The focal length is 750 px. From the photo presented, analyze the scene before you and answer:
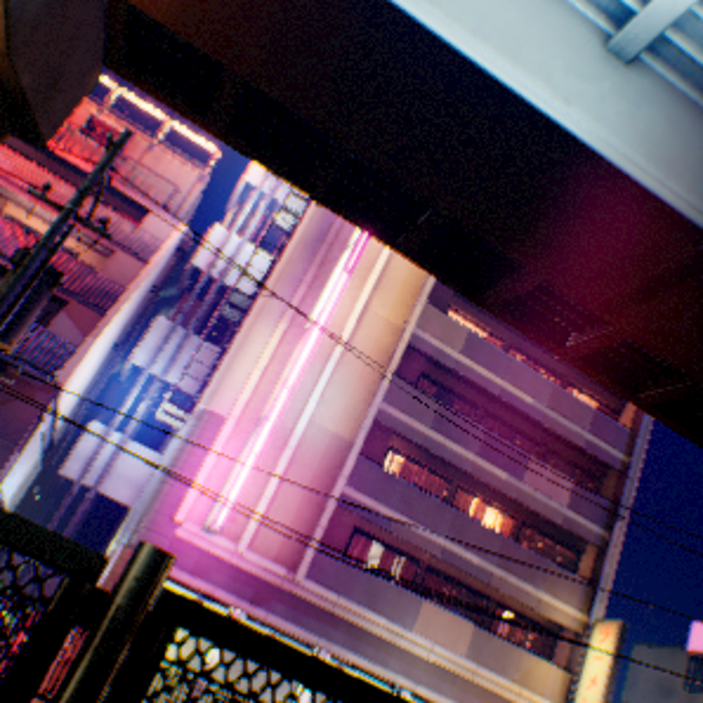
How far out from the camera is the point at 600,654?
79.3ft

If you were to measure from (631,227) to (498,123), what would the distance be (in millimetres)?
1832

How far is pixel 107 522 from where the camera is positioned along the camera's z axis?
30.0 m

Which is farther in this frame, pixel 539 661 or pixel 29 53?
pixel 539 661

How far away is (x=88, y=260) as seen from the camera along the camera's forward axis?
27.9m

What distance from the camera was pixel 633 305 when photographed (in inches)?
353

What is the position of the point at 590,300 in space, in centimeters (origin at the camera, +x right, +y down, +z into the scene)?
(299, -62, 925)

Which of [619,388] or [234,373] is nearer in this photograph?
[619,388]

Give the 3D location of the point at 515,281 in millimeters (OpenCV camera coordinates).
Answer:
(2645, -1097, 11967)

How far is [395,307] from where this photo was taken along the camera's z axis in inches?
1056

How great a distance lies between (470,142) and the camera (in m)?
7.87

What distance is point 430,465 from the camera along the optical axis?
26851 millimetres

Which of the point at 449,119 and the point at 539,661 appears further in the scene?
the point at 539,661

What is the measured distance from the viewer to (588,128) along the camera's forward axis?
24.0ft

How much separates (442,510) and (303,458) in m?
5.07

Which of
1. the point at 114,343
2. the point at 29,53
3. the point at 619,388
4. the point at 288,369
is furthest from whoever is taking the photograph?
the point at 114,343

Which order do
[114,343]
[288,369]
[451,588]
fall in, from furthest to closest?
[114,343]
[451,588]
[288,369]

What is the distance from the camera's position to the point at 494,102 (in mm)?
7296

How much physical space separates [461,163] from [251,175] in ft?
82.0

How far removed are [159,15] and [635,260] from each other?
229 inches

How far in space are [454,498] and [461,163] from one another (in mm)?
20600

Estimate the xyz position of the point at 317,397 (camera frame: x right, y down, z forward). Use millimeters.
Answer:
(-1048, 1518, 24398)

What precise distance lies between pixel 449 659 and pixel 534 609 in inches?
182
